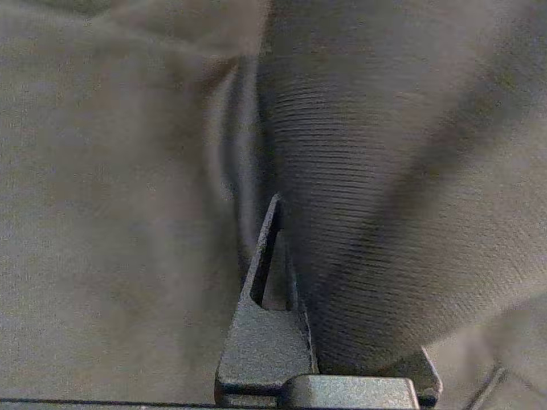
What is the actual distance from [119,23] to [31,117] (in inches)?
2.55

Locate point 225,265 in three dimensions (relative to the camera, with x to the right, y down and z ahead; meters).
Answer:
(-0.026, 0.033, 0.202)

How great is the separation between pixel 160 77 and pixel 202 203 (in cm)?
7.0

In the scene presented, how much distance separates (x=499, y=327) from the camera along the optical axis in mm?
282

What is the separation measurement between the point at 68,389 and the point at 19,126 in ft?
0.377

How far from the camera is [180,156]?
0.200 metres

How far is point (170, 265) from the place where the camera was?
0.616 feet

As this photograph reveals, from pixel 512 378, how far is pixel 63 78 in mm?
345

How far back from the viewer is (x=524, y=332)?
0.934 ft

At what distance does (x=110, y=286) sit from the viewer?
0.563ft

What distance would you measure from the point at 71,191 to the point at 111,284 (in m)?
0.047

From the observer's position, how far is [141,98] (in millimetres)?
191

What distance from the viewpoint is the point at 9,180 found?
158mm

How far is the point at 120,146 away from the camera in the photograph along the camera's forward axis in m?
0.185

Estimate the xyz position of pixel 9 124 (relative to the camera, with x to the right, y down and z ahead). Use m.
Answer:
(-0.115, -0.035, 0.160)

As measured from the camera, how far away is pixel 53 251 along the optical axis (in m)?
0.162

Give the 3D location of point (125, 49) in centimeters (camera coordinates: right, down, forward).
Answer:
(-7.5, -7.9, 18.8)

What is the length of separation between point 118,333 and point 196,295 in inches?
1.60
